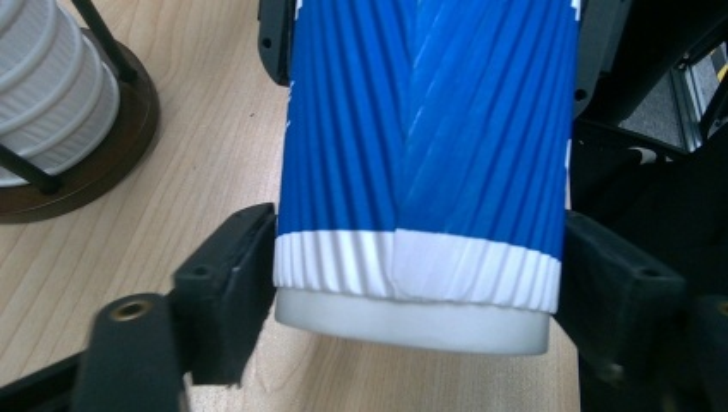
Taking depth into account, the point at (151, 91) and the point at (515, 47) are 18 cm apart.
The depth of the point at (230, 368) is 7 cm.
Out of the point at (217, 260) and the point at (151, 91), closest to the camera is the point at (217, 260).
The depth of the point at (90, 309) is 15 cm.
